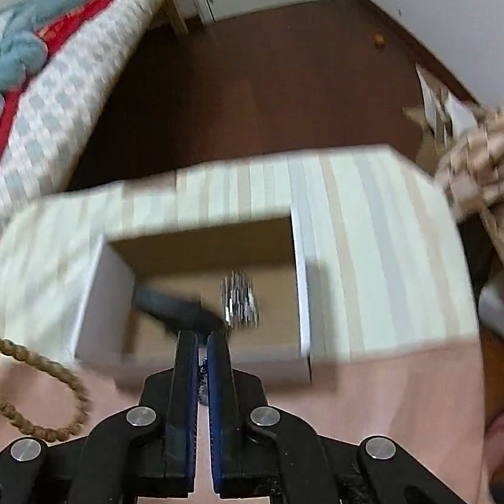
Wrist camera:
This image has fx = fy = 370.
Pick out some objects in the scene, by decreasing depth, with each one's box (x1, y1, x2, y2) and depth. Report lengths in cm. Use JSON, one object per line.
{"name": "silver metal object", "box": [221, 271, 259, 329], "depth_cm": 32.3}
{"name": "white cardboard box", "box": [71, 214, 310, 386], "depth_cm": 31.8}
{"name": "black plastic object", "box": [133, 288, 227, 341], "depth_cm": 28.7}
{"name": "silver metal object", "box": [250, 406, 281, 427], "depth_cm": 7.8}
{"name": "silver metal object", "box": [126, 406, 157, 426], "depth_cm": 7.8}
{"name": "silver metal object", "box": [365, 436, 396, 460], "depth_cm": 6.5}
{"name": "silver metal object", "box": [10, 438, 42, 462], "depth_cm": 6.4}

